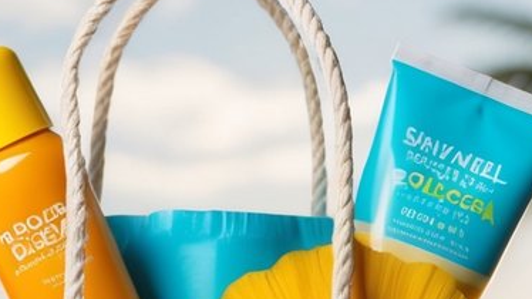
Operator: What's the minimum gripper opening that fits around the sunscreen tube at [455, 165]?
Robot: 70 millimeters.
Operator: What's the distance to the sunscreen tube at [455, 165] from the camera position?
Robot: 874 millimeters.
